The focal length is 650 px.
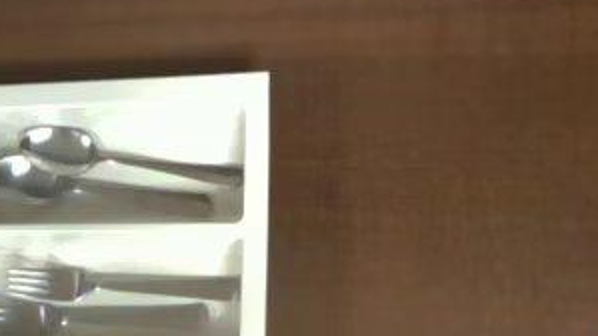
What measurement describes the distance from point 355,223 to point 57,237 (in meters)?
0.237

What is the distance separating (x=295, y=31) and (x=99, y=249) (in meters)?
0.244

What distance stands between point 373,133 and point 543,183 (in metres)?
0.134

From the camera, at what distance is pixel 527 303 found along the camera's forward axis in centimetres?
47.9

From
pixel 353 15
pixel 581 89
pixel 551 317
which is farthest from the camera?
pixel 353 15

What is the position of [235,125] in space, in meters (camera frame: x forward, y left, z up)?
(0.520, 0.051, 0.035)

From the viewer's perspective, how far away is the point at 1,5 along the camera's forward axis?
0.609m

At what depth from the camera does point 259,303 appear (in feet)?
1.502

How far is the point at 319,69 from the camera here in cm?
54.3

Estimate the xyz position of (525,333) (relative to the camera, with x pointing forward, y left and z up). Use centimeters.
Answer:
(47.5, -16.0, -11.6)

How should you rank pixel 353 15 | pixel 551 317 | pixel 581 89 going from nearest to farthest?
pixel 551 317
pixel 581 89
pixel 353 15

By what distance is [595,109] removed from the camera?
501mm

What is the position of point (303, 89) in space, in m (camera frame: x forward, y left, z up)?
(0.542, -0.003, 0.067)

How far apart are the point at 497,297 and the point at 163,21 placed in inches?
14.24

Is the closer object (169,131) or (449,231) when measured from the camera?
(449,231)

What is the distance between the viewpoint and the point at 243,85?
49.5cm

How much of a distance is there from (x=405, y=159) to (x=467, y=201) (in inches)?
2.23

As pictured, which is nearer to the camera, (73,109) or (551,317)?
(551,317)

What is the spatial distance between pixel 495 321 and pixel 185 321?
231 mm

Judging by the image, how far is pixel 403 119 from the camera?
1.715 ft

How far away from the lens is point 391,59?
536 mm

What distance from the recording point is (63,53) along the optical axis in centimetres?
58.6
